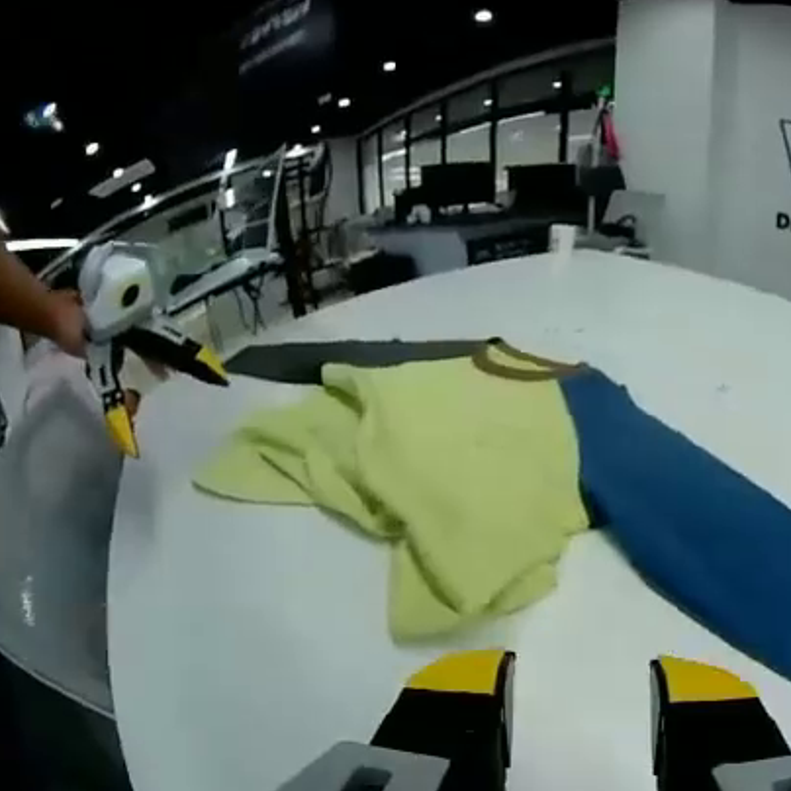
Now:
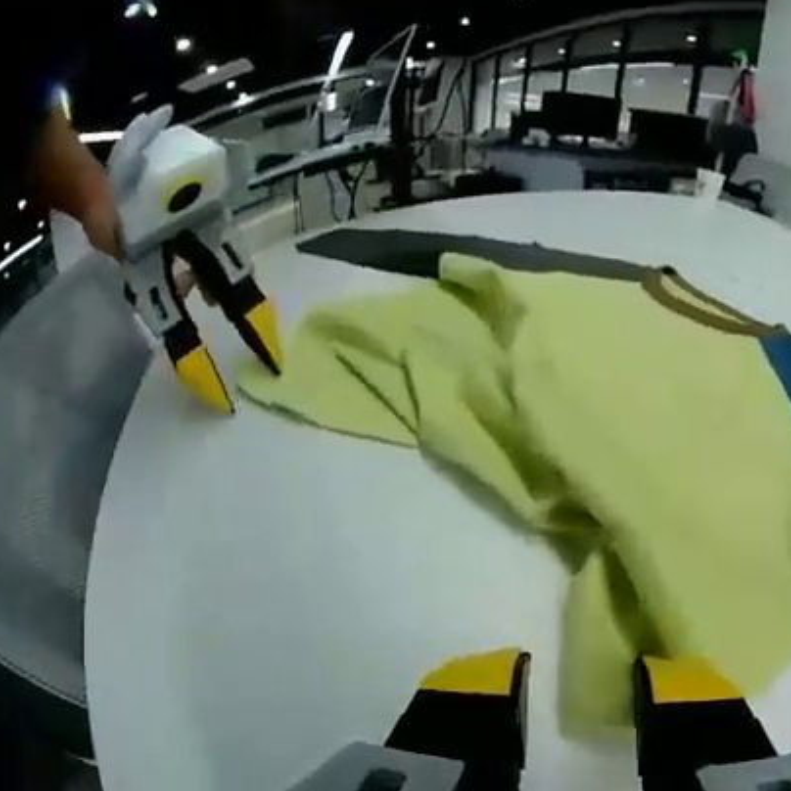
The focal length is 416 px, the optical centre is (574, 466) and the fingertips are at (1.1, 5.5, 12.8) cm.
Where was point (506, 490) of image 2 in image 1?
[361, 520]
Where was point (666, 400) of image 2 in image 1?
[470, 444]
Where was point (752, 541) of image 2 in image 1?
[515, 523]
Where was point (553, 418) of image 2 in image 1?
[381, 472]
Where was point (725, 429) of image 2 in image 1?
[510, 454]
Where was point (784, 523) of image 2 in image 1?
[542, 508]
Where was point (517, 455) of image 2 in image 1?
[365, 498]
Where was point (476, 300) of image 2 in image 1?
[347, 398]
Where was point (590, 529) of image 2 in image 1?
[407, 532]
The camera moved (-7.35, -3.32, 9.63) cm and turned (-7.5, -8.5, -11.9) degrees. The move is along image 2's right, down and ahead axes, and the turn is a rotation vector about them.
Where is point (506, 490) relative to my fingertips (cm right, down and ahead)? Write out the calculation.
Same point in image 1: (361, 520)
Lens distortion: too large to triangulate
Estimated depth ≈ 15.6 cm
Right of the camera = (x − centre x) × depth / focal length = (506 − 574) × 15.6 / 416 = -2.5 cm
Down from the camera = (y − centre y) × depth / focal length = (490 − 466) × 15.6 / 416 = 0.9 cm
Offset = (right, down, depth) − fingertips = (-2.5, 0.9, 15.6) − (1.1, 5.5, 12.8) = (-3.6, -4.6, 2.8) cm
Would closing now pinch that exact spot? no
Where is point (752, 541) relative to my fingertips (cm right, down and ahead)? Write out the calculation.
Same point in image 1: (515, 523)
Lens distortion: too large to triangulate
Estimated depth ≈ 15.3 cm
Right of the camera ≈ 7.1 cm
Down from the camera ≈ 3.0 cm
Offset = (right, down, depth) − fingertips = (7.1, 3.0, 15.3) − (1.1, 5.5, 12.8) = (6.0, -2.5, 2.5) cm
Would closing now pinch that exact spot? no
